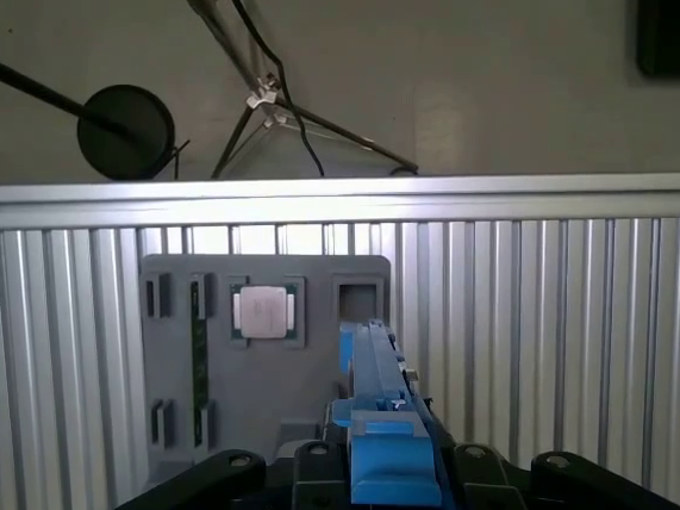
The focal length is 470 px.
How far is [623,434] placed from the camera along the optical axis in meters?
0.406

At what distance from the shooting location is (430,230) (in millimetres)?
398

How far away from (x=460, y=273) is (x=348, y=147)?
846 mm

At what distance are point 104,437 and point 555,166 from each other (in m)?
1.171

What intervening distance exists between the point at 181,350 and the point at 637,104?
4.242 ft

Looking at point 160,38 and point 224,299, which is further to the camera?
point 160,38

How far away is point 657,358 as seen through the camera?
40.6cm

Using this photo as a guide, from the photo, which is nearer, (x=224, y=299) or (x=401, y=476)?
(x=401, y=476)

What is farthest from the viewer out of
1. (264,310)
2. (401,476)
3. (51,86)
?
(51,86)

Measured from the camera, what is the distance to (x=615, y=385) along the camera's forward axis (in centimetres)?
40.5

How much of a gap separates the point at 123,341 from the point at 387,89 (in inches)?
38.90

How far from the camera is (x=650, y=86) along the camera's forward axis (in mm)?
1205

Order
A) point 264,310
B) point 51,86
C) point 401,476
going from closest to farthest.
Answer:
point 401,476
point 264,310
point 51,86

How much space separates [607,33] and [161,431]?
136.4 cm

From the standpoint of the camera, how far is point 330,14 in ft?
3.910

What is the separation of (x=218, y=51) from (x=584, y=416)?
1142 mm

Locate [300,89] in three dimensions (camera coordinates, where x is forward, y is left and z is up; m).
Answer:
(1.194, 0.098, 0.412)

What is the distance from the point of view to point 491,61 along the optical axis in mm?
1201

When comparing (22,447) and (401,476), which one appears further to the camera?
(22,447)

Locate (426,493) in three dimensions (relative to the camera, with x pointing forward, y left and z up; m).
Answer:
(0.096, -0.018, -0.050)

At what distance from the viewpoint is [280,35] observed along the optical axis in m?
1.191

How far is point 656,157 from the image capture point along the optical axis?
120.7 cm

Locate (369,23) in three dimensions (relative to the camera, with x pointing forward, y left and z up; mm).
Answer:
(1194, -74, 578)
